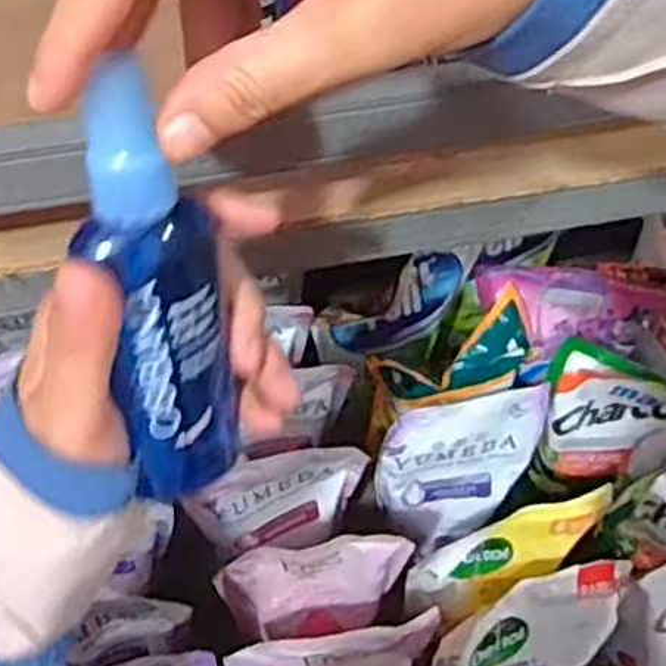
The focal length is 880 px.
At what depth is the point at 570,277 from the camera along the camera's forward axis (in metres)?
0.675

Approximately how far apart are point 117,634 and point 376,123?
40.5 cm

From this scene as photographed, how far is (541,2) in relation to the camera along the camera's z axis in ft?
0.612

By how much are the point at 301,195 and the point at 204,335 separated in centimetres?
14.5

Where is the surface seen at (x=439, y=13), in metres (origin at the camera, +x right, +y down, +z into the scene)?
(0.022, -0.067, 0.184)

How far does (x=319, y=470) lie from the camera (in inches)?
25.14

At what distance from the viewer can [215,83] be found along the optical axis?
7.87 inches

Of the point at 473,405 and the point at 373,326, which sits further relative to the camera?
the point at 373,326

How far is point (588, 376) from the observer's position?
63.3 cm

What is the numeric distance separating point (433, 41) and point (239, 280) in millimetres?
116

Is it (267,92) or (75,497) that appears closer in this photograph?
(267,92)

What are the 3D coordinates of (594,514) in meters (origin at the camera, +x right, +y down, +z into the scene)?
(0.171, 0.119, 0.592)

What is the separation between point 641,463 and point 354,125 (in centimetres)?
47.0

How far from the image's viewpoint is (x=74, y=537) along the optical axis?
26.3 centimetres

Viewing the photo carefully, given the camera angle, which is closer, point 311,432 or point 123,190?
point 123,190

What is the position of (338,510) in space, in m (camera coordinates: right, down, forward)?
(0.003, 0.137, 0.686)

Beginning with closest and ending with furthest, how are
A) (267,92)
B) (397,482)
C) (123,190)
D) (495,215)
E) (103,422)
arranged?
(267,92) < (123,190) < (103,422) < (495,215) < (397,482)

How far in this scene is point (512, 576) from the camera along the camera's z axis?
61.9 centimetres

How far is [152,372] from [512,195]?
0.710ft

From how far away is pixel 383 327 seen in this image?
0.723 metres

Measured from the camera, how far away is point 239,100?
0.201 meters

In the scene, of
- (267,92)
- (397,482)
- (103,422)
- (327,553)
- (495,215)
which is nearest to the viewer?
(267,92)

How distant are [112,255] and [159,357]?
33 mm
